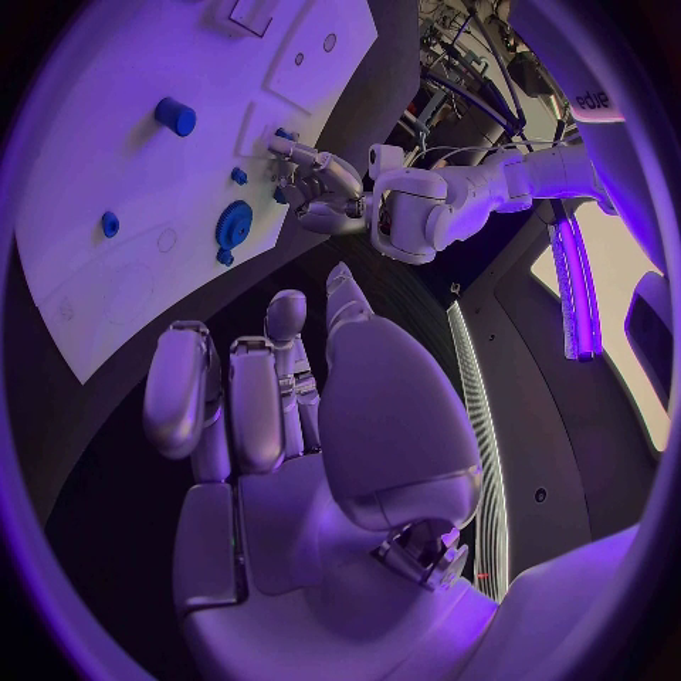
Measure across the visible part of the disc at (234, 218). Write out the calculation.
True size ≈ 5.0 cm
Edges: (234, 202), (234, 247)
Apparent size = 247 - 202 = 45 px
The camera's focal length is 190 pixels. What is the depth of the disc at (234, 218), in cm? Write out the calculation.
Distance from the camera = focal length * true size / apparent size = 190 * 5.0 / 45 = 21.1 cm
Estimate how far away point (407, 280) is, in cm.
221.3
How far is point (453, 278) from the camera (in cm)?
250.7
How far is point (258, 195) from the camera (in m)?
0.239
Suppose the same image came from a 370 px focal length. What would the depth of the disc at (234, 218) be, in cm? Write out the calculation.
Distance from the camera = focal length * true size / apparent size = 370 * 5.0 / 45 = 41.1 cm
